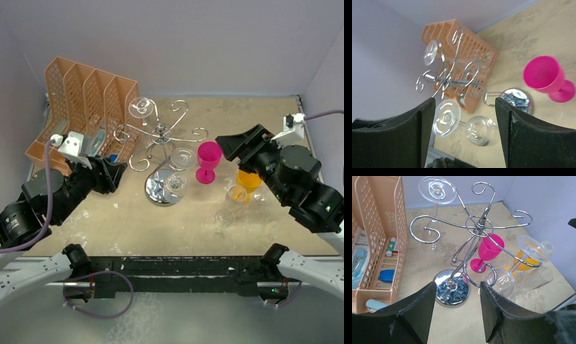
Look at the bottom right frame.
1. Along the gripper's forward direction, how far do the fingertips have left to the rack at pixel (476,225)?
About 138 millimetres, forward only.
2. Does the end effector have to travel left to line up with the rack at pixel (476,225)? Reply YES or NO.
NO
